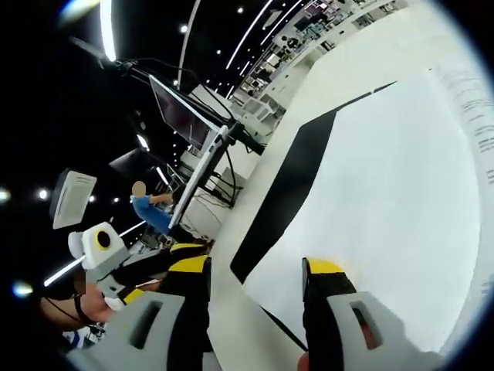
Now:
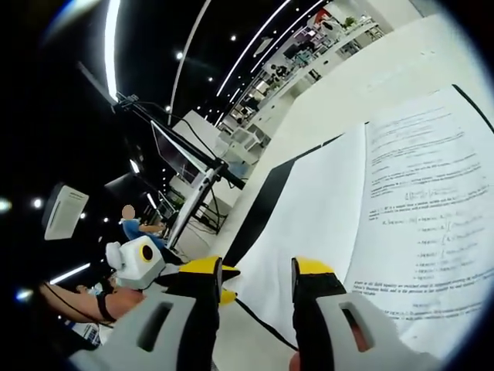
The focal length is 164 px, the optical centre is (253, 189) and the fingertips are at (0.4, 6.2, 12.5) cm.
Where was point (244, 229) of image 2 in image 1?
[271, 200]
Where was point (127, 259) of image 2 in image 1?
[86, 248]
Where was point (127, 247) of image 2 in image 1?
[85, 235]
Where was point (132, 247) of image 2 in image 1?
[88, 235]
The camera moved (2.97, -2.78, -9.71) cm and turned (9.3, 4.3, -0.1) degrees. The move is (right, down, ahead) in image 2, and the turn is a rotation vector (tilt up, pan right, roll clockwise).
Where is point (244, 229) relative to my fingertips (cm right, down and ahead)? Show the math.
Same point in image 1: (271, 200)
Lens distortion: small
Corrected for the turn = (271, 200) rotated by (-9.3, -4.3, 0.1) degrees = (259, 227)
Shift in x = 259 - 244 = 15 px
Pixels from centre = 259 - 253 = 6 px
Depth = (focal length * move right - pixels from centre * move ahead) / shift = (164 * 2.97 - 6 * (-9.71)) / 15 = (487.08 - (-58.26)) / 15 = 545.34 / 15 = 36.4 cm
Right of the camera ~ -2.1 cm
Down from the camera ~ 9.0 cm
From the fingertips = (right, down, depth) - fingertips = (-2.1, 9.0, 36.4) - (0.4, 6.2, 12.5) = (-2.5, 2.8, 23.9) cm
Would the fingertips close on that exact spot? no
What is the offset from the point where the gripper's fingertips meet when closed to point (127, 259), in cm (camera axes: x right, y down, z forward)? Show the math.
Same point in image 1: (86, 248)
Lens distortion: too large to triangulate
Estimated depth ~ 15.9 cm
Right of the camera ~ -17.2 cm
Down from the camera ~ 9.6 cm
From the fingertips = (right, down, depth) - fingertips = (-17.2, 9.6, 15.9) - (0.4, 6.2, 12.5) = (-17.6, 3.4, 3.4) cm
Would the fingertips close on that exact spot? no
